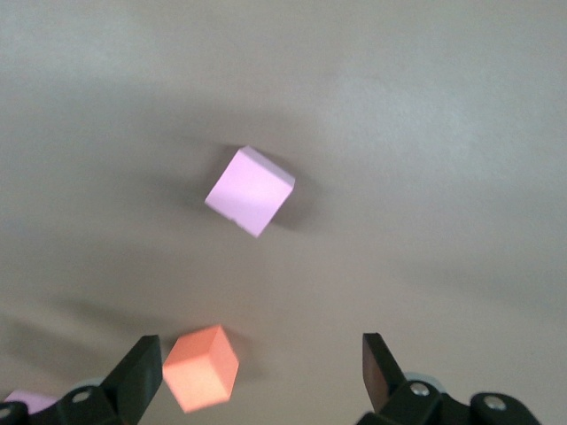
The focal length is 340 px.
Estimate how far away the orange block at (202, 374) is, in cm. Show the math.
Physical size ≈ 8.6 cm
Endpoints: (190, 334), (211, 405)
Size in pixels = √((211 - 190)² + (405 - 334)²) = 74 px
Distance from the camera = focal length × physical size / size in pixels = 340 × 8.6 / 74 = 39.5 cm
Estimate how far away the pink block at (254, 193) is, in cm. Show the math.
Physical size ≈ 6.1 cm
Endpoints: (224, 173), (277, 209)
Size in pixels = √((277 - 224)² + (209 - 173)²) = 64 px
Distance from the camera = focal length × physical size / size in pixels = 340 × 6.1 / 64 = 32.4 cm
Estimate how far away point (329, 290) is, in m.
0.411
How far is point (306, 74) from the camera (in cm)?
34.8
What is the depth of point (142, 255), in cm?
41.3
